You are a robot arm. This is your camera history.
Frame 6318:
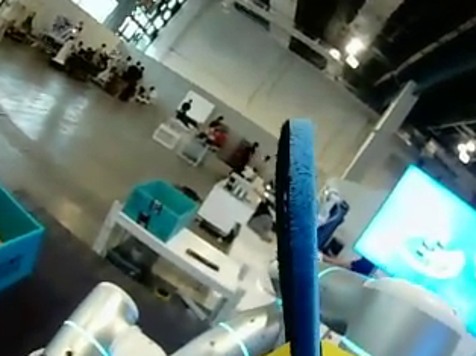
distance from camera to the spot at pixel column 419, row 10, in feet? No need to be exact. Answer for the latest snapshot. The spot at pixel column 419, row 10 has a depth from the camera of 16 ft.
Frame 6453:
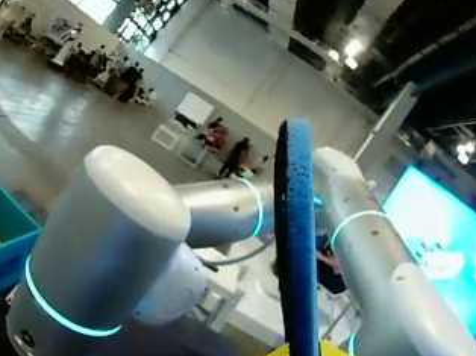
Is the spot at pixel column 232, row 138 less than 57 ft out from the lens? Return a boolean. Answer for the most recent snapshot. true
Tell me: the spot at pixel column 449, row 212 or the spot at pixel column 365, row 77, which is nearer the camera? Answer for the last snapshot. Checking the spot at pixel column 449, row 212 against the spot at pixel column 365, row 77, the one with less depth is the spot at pixel column 449, row 212.
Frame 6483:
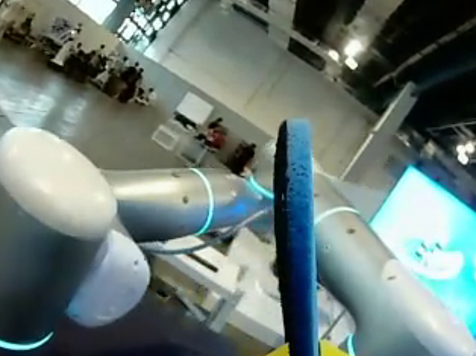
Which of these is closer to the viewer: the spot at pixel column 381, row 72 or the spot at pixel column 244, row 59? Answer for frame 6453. Of the two, the spot at pixel column 381, row 72 and the spot at pixel column 244, row 59, the one nearest the camera is the spot at pixel column 381, row 72.
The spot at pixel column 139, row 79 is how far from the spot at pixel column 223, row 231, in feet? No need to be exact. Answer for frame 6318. The vector from the spot at pixel column 223, row 231 to the spot at pixel column 139, row 79 has a length of 20 ft.
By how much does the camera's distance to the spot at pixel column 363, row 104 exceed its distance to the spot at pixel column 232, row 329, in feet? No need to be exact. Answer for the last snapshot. The spot at pixel column 363, row 104 sits deeper in the scene than the spot at pixel column 232, row 329, by 19 ft.
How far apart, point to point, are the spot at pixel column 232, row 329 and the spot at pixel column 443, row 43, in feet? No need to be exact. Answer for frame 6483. The real-world distance between the spot at pixel column 232, row 329 and the spot at pixel column 443, row 43 is approximately 21 ft.
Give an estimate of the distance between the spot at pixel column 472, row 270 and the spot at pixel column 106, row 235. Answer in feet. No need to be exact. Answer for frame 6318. The distance from the spot at pixel column 472, row 270 to the spot at pixel column 106, row 235 is 7 ft.
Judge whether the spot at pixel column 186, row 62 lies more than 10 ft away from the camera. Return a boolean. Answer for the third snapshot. true
